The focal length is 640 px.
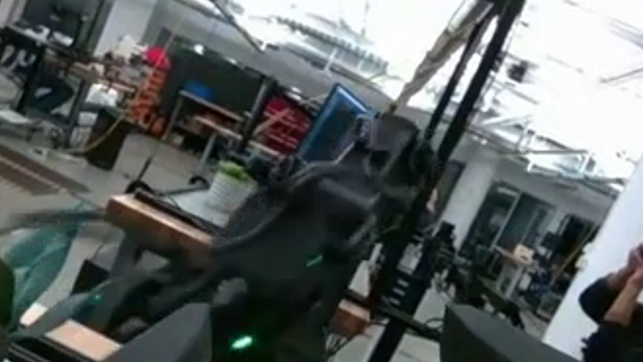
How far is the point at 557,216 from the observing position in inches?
196.10

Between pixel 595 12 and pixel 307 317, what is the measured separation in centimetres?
467.1

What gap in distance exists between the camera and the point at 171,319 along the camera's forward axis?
0.095m

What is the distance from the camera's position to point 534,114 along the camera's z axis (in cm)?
498.3

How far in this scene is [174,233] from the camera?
1.724m

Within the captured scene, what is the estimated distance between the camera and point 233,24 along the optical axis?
203.79 inches

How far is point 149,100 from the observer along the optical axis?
520.8 centimetres

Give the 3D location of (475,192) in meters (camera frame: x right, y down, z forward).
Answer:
(1.194, 0.100, 5.030)

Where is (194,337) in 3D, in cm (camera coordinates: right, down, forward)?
(-1.8, 2.2, 8.8)

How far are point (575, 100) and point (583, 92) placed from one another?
0.256ft

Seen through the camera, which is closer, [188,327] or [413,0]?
[188,327]

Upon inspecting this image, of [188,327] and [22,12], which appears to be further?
[22,12]

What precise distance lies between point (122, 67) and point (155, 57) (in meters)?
0.296

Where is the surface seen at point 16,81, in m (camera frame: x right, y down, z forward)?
(-2.580, -0.842, 5.244)

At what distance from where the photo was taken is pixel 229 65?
5.184 metres

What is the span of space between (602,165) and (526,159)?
56.1cm

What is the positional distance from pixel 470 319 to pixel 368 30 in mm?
5149

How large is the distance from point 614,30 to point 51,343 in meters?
4.874

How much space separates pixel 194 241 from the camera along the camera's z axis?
5.612ft

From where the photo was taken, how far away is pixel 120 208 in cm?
173.3
